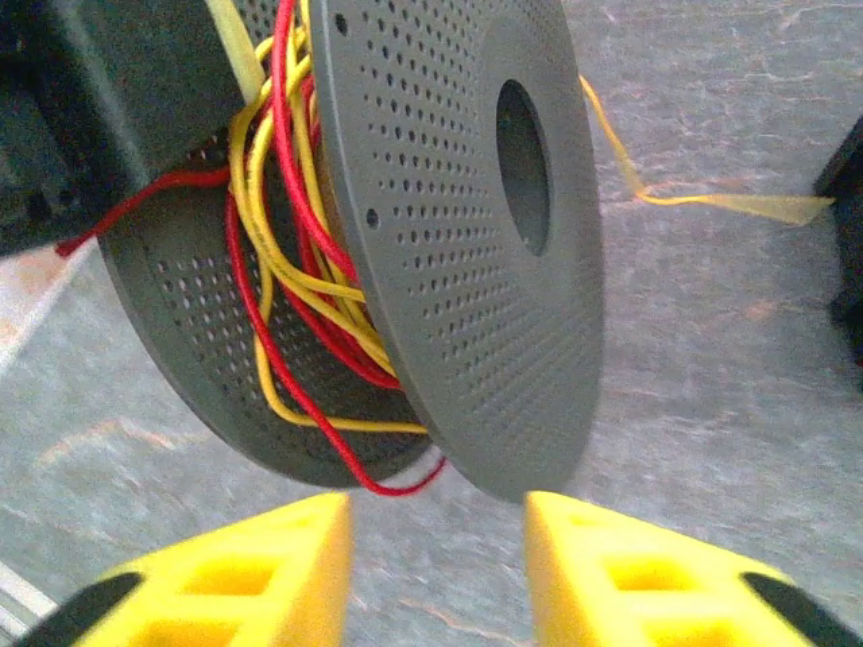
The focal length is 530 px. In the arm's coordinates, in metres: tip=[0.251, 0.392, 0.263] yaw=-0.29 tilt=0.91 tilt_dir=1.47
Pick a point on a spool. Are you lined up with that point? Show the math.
Spool: pixel (526, 270)
Where the gripper would land if it went straight down: (538, 549)
Error right in the picture ≈ 0.018 m (measured parallel to the ground, though from here the point appears left of the landing spot)
Error up in the picture ≈ 0.070 m
Picture right, in the arm's axes = (cos(yaw), sin(yaw)) = (cos(-0.29), sin(-0.29)) = (0.958, -0.286)
Picture up, in the arm's axes = (-sin(yaw), cos(yaw)) = (0.286, 0.958)
Move = error right · picture right + error up · picture up = 0.018 · (0.958, -0.286) + 0.070 · (0.286, 0.958) = (0.037, 0.062) m
Target = tip + move = (0.251, 0.392) + (0.037, 0.062) = (0.288, 0.454) m
Distance to move = √(0.037² + 0.062²) = 0.072 m
Lined up (within 0.02 m)? 0.072 ≥ 0.02, so no
